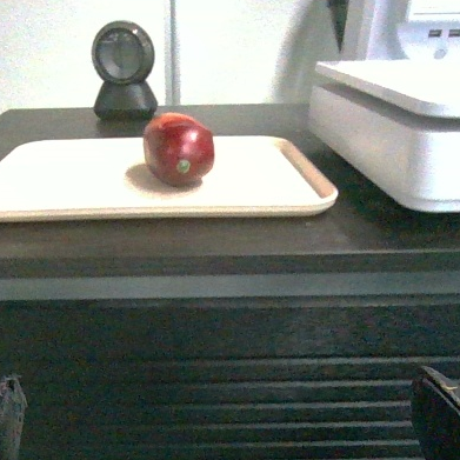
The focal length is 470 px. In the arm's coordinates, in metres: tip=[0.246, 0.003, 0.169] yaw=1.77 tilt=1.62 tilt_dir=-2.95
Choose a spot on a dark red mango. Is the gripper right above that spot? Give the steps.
Dark red mango: at (178, 150)
Where the gripper would land: below the picture
Gap right in the picture ≈ -0.002 m
Gap up in the picture ≈ 0.330 m
Picture right, in the arm's axes = (cos(yaw), sin(yaw)) = (cos(1.77), sin(1.77)) = (-0.198, 0.980)
Picture up, in the arm's axes = (-sin(yaw), cos(yaw)) = (-0.980, -0.198)
Move = gap right × picture right + gap up × picture up = -0.002 × (-0.198, 0.980) + 0.330 × (-0.980, -0.198) = (-0.323, -0.067) m
Goal = tip + move = (0.246, 0.003) + (-0.323, -0.067) = (-0.077, -0.064) m
Distance to move = √((-0.323)² + (-0.067)²) = 0.330 m
Lined up (within 0.02 m)? 0.330 ≥ 0.02, so no
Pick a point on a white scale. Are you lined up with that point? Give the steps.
White scale: at (442, 140)
Where the gripper would land: below the picture
Gap right in the picture ≈ 0.168 m
Gap up in the picture ≈ 0.236 m
Picture right, in the arm's axes = (cos(yaw), sin(yaw)) = (cos(1.77), sin(1.77)) = (-0.198, 0.980)
Picture up, in the arm's axes = (-sin(yaw), cos(yaw)) = (-0.980, -0.198)
Move = gap right × picture right + gap up × picture up = 0.168 × (-0.198, 0.980) + 0.236 × (-0.980, -0.198) = (-0.265, 0.118) m
Goal = tip + move = (0.246, 0.003) + (-0.265, 0.118) = (-0.019, 0.121) m
Distance to move = √((-0.265)² + 0.118²) = 0.290 m
Lined up (within 0.02 m)? 0.290 ≥ 0.02, so no
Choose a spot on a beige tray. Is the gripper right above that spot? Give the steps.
Beige tray: at (67, 181)
Where the gripper would land: below the picture
Gap right in the picture ≈ -0.108 m
Gap up in the picture ≈ 0.376 m
Picture right, in the arm's axes = (cos(yaw), sin(yaw)) = (cos(1.77), sin(1.77)) = (-0.198, 0.980)
Picture up, in the arm's axes = (-sin(yaw), cos(yaw)) = (-0.980, -0.198)
Move = gap right × picture right + gap up × picture up = -0.108 × (-0.198, 0.980) + 0.376 × (-0.980, -0.198) = (-0.347, -0.180) m
Goal = tip + move = (0.246, 0.003) + (-0.347, -0.180) = (-0.101, -0.177) m
Distance to move = √((-0.347)² + (-0.180)²) = 0.391 m
Lined up (within 0.02 m)? 0.391 ≥ 0.02, so no
